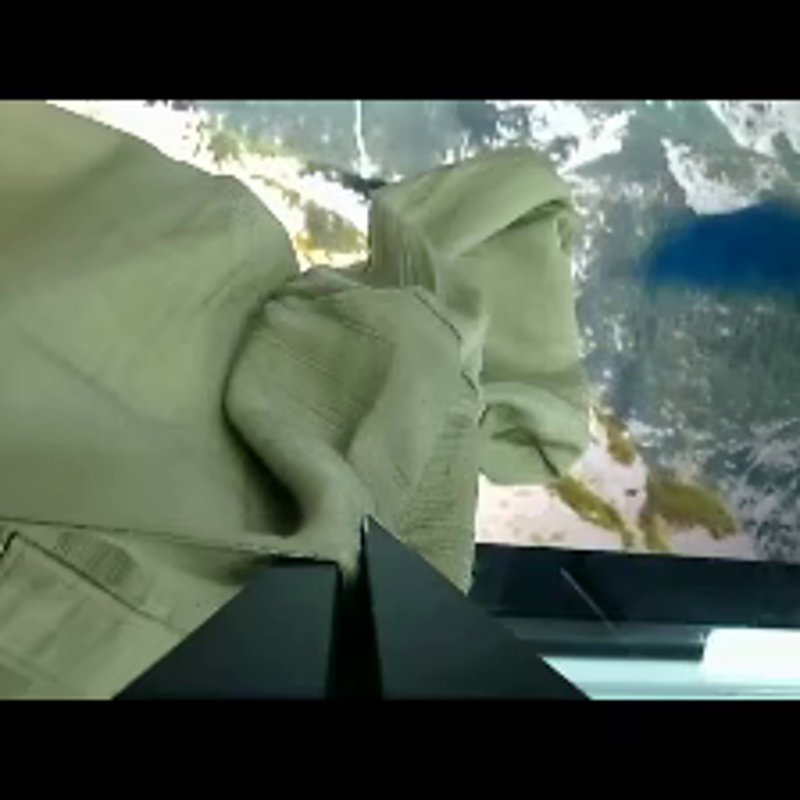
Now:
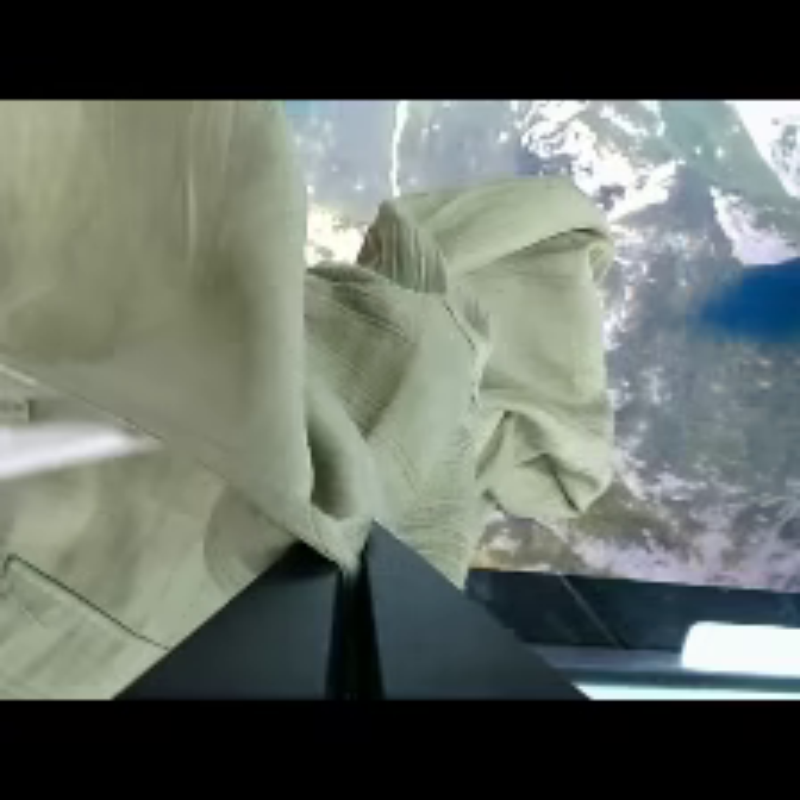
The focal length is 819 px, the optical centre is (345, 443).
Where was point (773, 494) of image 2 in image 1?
[739, 440]
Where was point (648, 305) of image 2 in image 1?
[607, 253]
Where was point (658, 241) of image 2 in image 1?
[614, 190]
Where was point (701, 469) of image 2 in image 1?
[668, 416]
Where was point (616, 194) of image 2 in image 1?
[571, 144]
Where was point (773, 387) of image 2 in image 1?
[733, 334]
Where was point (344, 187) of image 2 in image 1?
[311, 139]
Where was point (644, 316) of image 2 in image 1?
[604, 264]
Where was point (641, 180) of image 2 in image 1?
[594, 130]
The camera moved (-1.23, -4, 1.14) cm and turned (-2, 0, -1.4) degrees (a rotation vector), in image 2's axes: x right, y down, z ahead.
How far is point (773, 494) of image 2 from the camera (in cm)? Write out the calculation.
Match in image 1: (739, 440)
Lens distortion: small
Without the rotation = (739, 440) rotated by (2, 0, 1.4) degrees = (740, 421)
Shift in y = 421 − 494 = -73 px
Pixels from centre = 421 − 443 = -22 px
Depth = (focal length × move down − pixels from centre × move ahead) / shift = (819 × (-4) − (-22) × 1.14) / (-73) = (-3276 − (-25.08)) / (-73) = -3250.92 / (-73) = 44.5 cm
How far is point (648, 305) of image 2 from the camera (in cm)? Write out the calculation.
Match in image 1: (607, 253)
Lens distortion: small
Without the rotation = (607, 253) rotated by (2, 0, 1.4) degrees = (614, 229)
Shift in y = 229 − 305 = -76 px
Pixels from centre = 229 − 443 = -214 px
Depth = (focal length × move down − pixels from centre × move ahead) / shift = (819 × (-4) − (-214) × 1.14) / (-76) = (-3276 − (-243.96)) / (-76) = -3032.04 / (-76) = 39.9 cm
